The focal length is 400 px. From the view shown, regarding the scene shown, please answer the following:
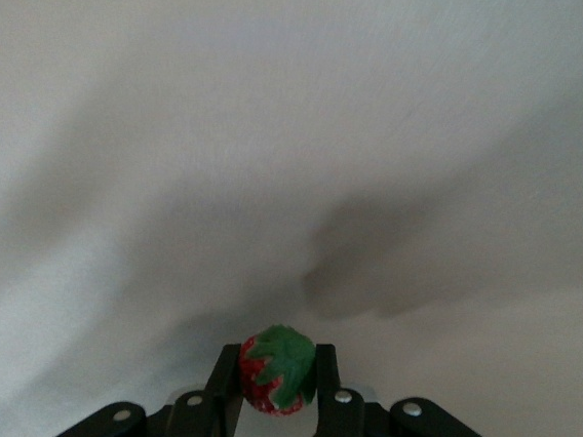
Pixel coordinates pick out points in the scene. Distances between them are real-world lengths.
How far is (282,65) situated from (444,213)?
94mm

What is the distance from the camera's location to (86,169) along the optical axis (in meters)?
0.200

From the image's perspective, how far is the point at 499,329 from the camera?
18.1cm

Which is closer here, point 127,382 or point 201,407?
point 201,407

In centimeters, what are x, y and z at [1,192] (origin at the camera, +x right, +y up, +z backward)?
(-15.5, 1.4, -21.6)

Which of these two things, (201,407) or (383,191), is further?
(383,191)

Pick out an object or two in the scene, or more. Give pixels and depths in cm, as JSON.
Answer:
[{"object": "strawberry", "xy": [278, 372], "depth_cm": 14.1}]

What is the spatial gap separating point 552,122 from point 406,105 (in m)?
0.056

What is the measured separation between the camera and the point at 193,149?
0.187 metres

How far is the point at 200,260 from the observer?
0.667ft

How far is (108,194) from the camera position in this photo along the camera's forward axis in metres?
0.203

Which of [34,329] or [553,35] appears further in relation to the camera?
[34,329]

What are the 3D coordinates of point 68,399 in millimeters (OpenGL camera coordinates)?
(-143, -116, -256)

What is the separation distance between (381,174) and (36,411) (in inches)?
10.72

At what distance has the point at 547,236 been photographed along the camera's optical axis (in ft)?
0.537

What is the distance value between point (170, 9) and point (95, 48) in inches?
1.59

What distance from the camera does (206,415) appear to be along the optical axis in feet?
0.361

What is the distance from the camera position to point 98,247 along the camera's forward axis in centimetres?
21.4
